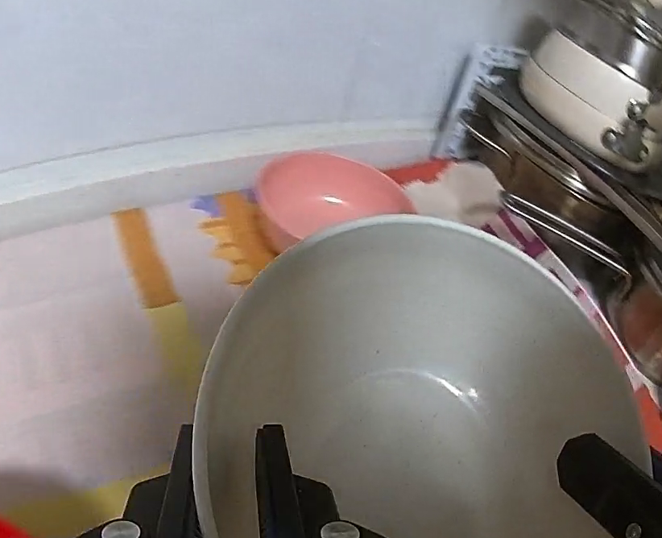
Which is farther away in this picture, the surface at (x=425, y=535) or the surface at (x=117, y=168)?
The surface at (x=117, y=168), it's more distant.
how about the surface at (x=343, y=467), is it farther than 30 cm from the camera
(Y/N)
N
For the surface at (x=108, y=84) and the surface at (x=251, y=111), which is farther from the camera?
The surface at (x=251, y=111) is farther.
